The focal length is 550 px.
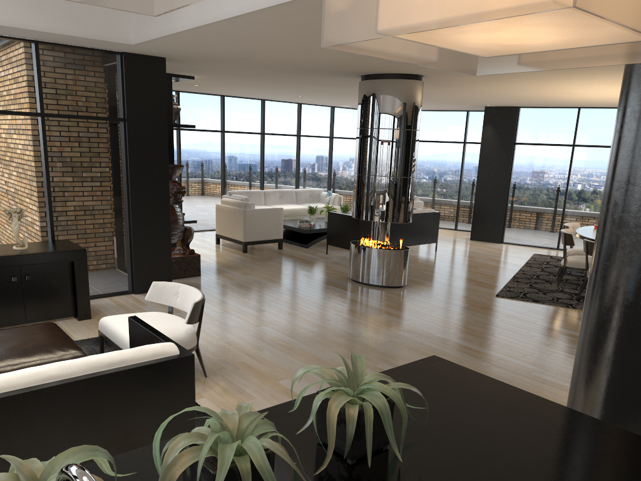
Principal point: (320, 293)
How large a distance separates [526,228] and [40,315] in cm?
930

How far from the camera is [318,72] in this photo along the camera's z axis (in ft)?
23.3

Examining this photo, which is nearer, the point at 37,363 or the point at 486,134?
the point at 37,363

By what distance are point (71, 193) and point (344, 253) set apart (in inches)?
193

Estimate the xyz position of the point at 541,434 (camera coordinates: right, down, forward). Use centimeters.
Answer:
(63, 41, 159)

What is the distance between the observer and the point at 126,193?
21.2 feet

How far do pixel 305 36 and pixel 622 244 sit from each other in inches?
132

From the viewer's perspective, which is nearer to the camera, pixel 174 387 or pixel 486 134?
pixel 174 387

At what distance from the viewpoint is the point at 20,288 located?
210 inches

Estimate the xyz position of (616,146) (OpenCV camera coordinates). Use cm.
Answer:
(132, -66, 248)

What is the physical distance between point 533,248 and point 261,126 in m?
6.25

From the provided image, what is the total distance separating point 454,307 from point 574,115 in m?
6.13

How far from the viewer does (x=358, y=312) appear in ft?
20.9

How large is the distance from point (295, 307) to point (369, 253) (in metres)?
1.58

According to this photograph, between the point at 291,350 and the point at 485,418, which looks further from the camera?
the point at 291,350

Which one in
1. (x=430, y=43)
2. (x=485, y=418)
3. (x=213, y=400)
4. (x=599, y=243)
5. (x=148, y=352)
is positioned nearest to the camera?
(x=430, y=43)

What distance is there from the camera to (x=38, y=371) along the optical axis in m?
2.53

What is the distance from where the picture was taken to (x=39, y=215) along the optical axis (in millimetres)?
5936

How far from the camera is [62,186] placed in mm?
6020

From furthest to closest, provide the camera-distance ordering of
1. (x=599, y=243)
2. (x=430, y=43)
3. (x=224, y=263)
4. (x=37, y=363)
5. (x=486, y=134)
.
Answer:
(x=486, y=134) → (x=224, y=263) → (x=37, y=363) → (x=599, y=243) → (x=430, y=43)

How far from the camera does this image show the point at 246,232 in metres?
9.40

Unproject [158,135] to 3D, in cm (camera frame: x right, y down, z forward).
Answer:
(-190, -184, 646)

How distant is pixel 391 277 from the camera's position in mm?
7470
